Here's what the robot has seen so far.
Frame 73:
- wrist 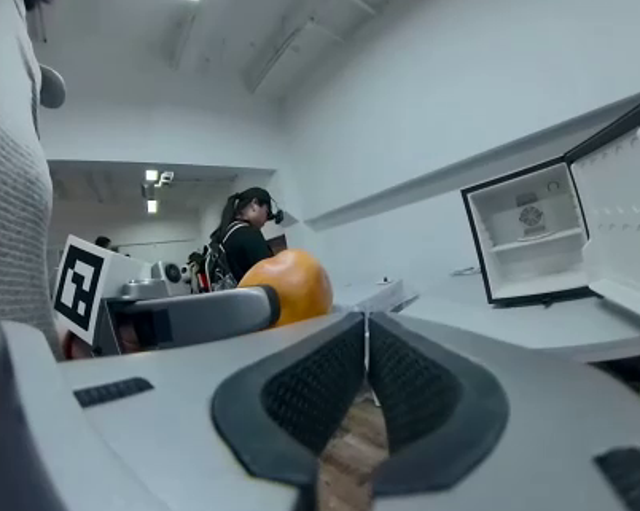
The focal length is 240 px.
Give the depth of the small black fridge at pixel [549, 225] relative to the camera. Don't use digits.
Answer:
Two feet
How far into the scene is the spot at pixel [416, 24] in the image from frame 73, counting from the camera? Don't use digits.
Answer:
Four feet
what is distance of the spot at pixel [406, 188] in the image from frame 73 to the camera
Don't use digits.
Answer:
Six feet
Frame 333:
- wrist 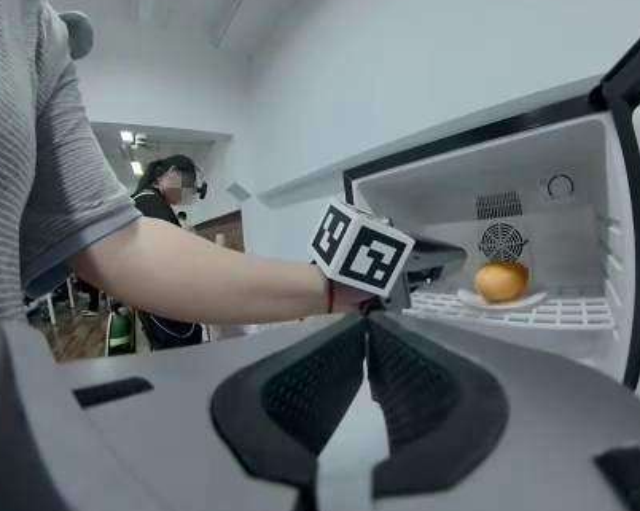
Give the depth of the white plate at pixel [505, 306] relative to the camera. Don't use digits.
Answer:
One foot
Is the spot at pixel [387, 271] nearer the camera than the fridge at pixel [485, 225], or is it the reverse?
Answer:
The spot at pixel [387, 271]
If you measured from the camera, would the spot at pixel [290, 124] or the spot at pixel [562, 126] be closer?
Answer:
The spot at pixel [562, 126]
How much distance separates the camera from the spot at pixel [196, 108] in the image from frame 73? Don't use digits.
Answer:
Seven feet
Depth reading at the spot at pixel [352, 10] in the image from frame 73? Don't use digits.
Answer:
Five feet
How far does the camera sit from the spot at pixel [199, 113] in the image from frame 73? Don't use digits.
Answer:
Seven feet
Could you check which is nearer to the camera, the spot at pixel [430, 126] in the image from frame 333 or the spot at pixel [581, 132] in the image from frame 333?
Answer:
The spot at pixel [581, 132] in the image from frame 333
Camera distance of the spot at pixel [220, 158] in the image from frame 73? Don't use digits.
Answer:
Eight feet
